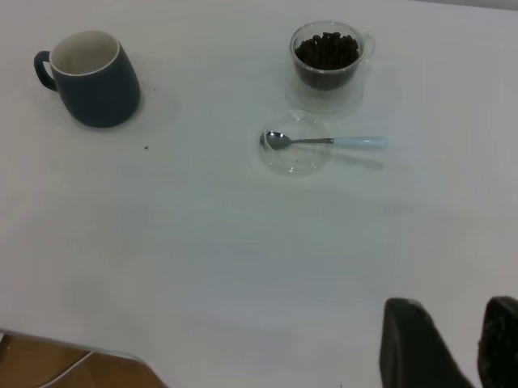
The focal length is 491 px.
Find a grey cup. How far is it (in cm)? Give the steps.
Position in the image: (95, 85)
Endpoints: (61, 99), (129, 60)
Size in pixels = √((129 − 61)² + (99 − 60)²) = 78 px
Real size ≈ 9.0 cm
Distance from the camera = focal length × real size ÷ size in pixels = 491 × 9.0 ÷ 78 = 56.7 cm
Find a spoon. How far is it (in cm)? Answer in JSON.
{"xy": [324, 142], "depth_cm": 58.2}
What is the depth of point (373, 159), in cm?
56.6
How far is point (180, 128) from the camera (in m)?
0.602
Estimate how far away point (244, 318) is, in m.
0.476
